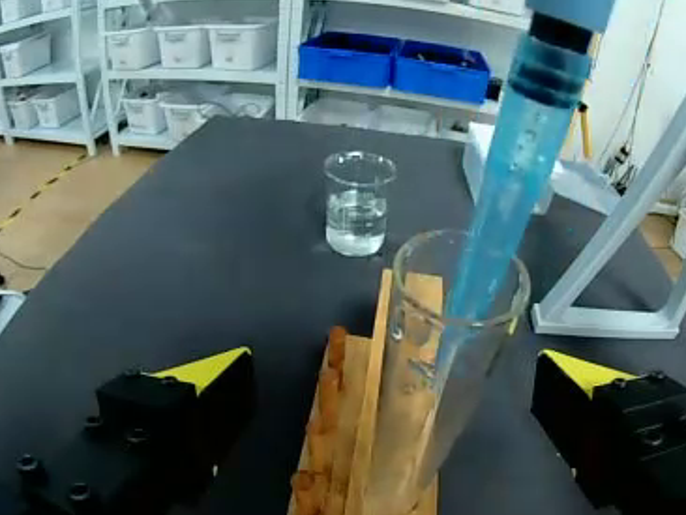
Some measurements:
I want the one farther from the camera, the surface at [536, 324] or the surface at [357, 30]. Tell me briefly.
Farther: the surface at [357, 30]
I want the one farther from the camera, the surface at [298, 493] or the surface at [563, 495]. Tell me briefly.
Farther: the surface at [563, 495]
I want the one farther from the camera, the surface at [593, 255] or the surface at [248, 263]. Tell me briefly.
Farther: the surface at [248, 263]
